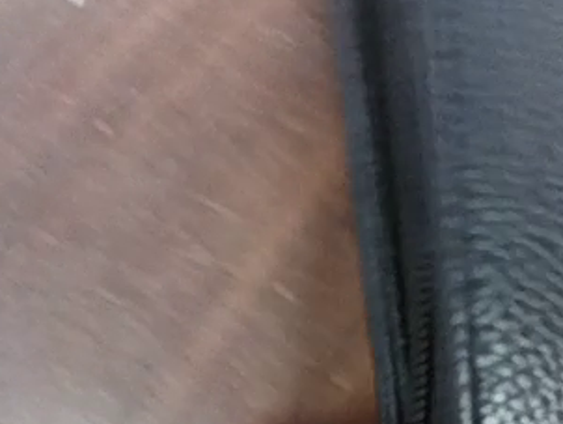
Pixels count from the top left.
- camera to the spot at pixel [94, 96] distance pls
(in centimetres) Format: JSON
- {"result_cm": 11.5}
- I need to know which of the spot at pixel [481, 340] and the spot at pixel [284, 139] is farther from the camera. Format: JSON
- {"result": "spot at pixel [284, 139]"}
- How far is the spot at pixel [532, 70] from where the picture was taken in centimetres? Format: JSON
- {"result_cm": 9.7}
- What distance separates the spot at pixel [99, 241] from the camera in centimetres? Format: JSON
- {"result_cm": 11.1}
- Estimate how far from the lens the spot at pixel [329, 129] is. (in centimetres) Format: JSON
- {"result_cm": 11.3}
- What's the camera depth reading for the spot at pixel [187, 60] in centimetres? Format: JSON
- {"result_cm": 11.5}
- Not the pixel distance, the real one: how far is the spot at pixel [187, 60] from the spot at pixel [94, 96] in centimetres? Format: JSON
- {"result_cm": 1.9}
